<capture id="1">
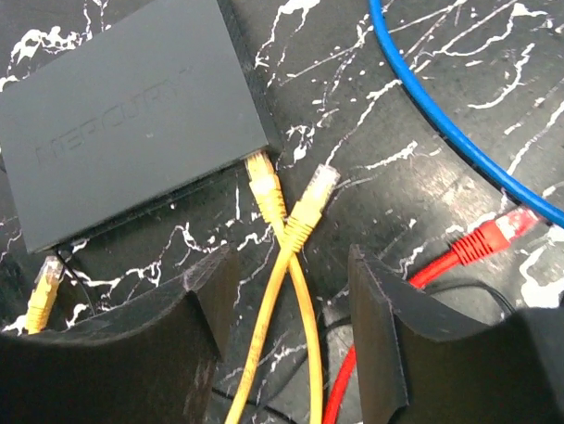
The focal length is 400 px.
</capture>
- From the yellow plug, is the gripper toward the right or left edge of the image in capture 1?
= right
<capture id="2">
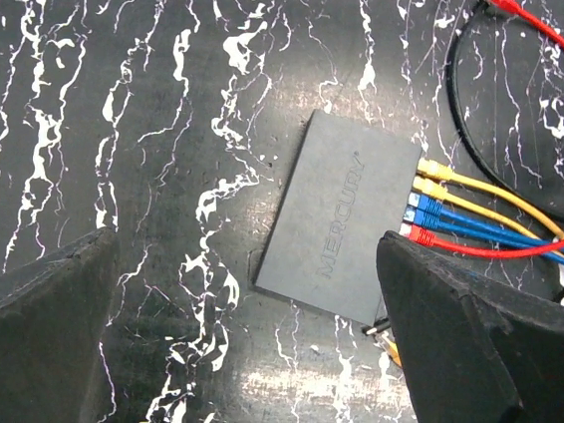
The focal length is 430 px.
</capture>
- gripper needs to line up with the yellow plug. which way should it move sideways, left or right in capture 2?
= right
